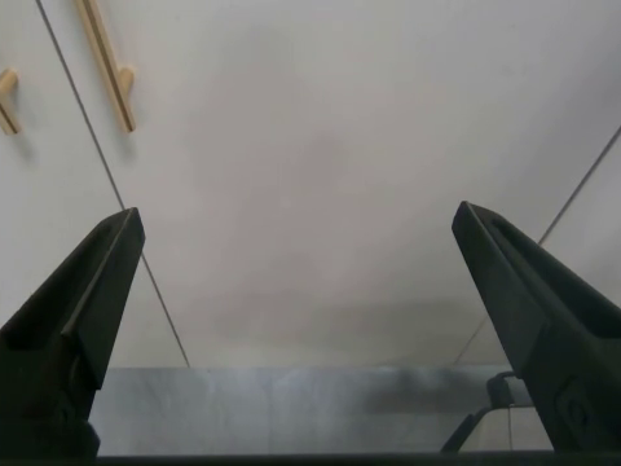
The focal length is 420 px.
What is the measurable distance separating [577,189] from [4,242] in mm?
540

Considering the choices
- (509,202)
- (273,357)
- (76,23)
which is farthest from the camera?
(273,357)

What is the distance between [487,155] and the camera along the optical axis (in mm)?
350

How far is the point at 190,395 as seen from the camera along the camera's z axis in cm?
76.0

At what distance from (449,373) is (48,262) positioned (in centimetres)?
69.6

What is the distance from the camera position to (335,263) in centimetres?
45.2

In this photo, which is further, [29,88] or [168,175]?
[168,175]

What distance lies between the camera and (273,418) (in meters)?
0.739

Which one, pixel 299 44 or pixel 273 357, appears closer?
pixel 299 44

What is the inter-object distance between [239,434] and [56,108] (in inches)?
24.45

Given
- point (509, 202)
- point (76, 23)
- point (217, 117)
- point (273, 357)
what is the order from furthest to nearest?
point (273, 357), point (509, 202), point (217, 117), point (76, 23)

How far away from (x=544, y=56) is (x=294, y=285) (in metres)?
0.311

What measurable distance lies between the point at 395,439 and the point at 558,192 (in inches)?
20.19

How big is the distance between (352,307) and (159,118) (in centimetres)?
32.9

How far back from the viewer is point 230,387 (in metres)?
0.774

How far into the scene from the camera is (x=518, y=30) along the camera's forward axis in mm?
272

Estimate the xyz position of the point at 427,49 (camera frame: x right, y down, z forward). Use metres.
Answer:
(0.073, -0.116, 0.275)

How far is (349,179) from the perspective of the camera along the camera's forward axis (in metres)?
0.359

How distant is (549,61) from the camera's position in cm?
29.1

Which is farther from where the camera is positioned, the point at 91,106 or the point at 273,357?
the point at 273,357

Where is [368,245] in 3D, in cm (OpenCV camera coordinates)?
(5.7, 1.3, 43.1)

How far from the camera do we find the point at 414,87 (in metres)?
0.296

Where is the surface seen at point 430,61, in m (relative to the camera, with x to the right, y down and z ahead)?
(0.077, -0.111, 0.282)
